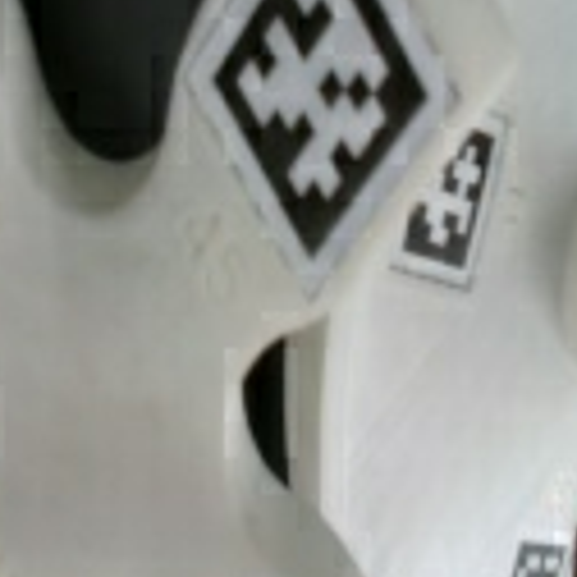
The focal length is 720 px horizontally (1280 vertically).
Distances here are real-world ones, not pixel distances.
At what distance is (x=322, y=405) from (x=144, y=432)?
5.8cm

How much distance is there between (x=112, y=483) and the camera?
0.112m

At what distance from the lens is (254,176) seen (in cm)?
9.7

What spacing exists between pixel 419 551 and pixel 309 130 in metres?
0.122

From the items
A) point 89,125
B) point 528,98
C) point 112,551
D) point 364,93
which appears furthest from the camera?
point 528,98

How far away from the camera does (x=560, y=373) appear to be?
210 mm

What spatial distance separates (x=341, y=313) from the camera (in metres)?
0.157

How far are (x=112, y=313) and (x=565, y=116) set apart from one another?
12.9 centimetres

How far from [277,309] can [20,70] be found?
0.042 meters

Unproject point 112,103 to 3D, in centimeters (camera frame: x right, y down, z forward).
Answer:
(-3.5, -2.0, 13.9)

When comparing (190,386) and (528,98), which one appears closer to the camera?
(190,386)

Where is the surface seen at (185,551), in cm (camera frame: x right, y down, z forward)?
(-1.6, 2.3, 11.4)

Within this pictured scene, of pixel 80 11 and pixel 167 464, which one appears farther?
pixel 80 11

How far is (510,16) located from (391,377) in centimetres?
5.6

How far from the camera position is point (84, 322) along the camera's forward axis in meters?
0.106

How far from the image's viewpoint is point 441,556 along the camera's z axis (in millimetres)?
206

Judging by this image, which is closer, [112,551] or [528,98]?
[112,551]

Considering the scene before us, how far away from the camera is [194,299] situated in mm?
103

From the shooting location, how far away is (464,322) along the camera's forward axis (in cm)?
18.9

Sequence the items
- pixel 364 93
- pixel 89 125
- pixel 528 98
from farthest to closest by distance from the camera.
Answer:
pixel 528 98, pixel 89 125, pixel 364 93

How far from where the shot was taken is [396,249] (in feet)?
0.573

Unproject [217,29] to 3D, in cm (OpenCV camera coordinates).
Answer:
(-0.9, -1.9, 9.3)

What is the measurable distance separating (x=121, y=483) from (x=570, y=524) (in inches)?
6.32
